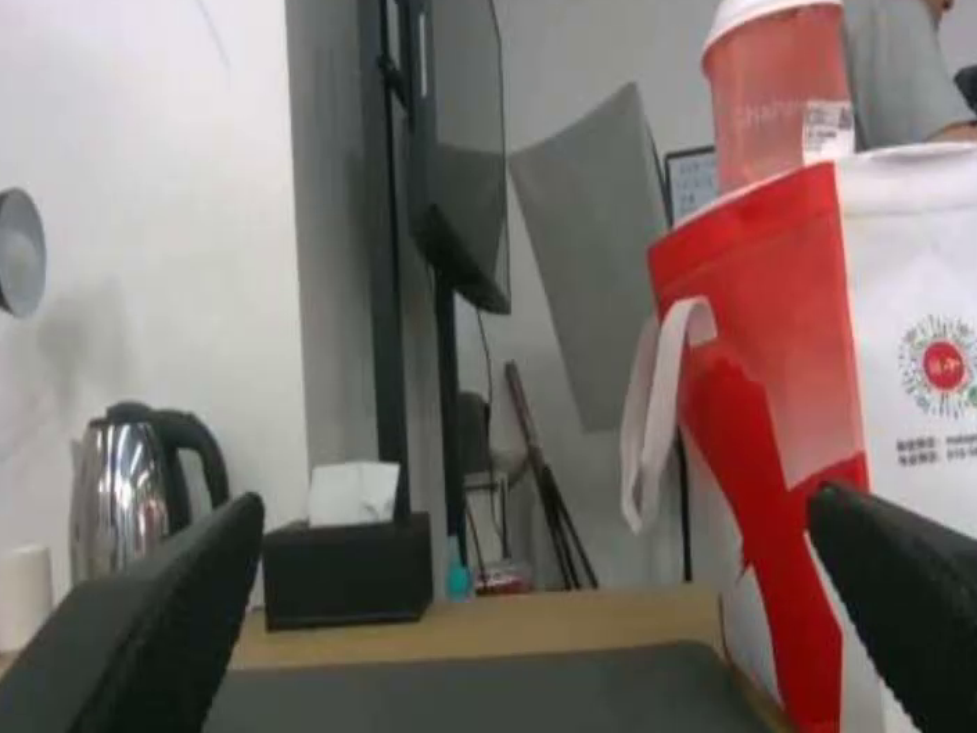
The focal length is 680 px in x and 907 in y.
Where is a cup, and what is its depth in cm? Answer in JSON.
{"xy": [780, 76], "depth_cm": 42.5}
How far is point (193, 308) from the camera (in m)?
0.987
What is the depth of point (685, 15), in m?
2.880
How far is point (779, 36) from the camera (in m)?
0.417
